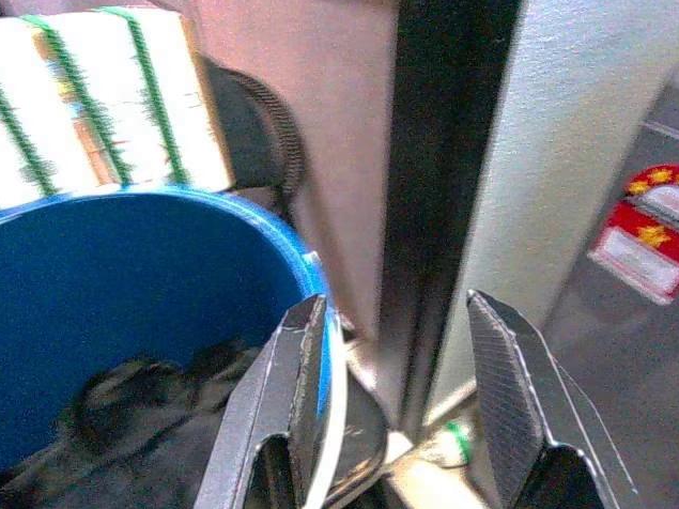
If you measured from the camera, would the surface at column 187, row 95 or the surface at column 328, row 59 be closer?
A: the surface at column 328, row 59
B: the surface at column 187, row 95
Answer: B
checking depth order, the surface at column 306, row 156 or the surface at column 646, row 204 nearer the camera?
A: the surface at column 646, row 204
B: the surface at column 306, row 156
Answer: A
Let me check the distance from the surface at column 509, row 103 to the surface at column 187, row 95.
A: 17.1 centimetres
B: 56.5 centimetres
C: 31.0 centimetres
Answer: C
